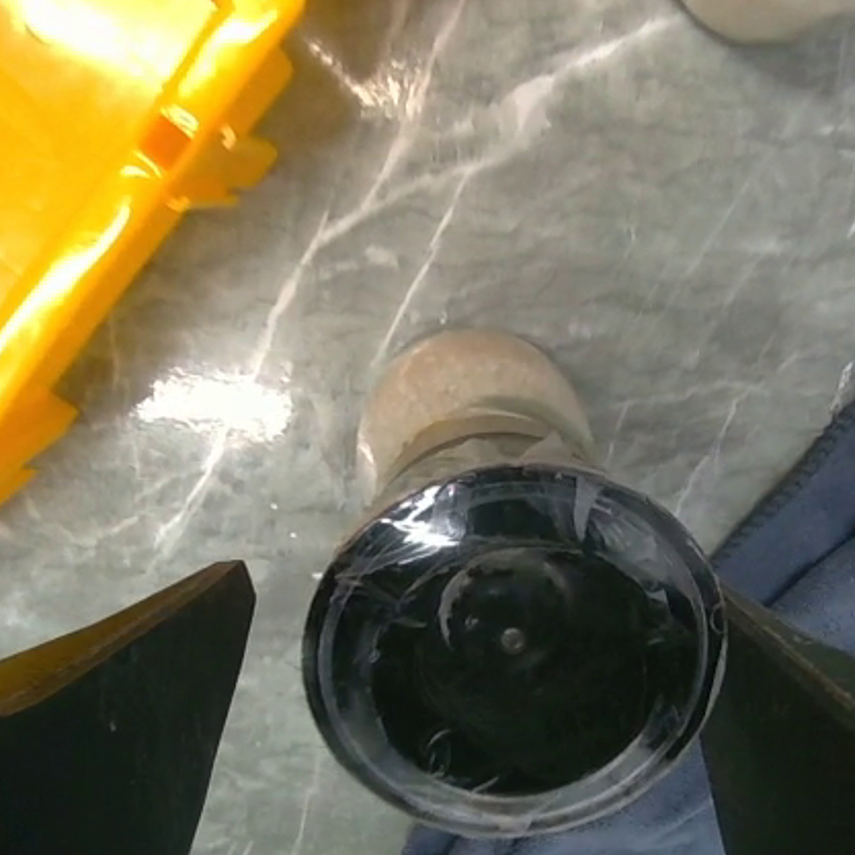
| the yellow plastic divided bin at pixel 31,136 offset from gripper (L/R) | left 0.11 m |
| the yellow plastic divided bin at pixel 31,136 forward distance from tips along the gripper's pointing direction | 0.11 m |
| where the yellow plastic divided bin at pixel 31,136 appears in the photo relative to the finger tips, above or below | above |
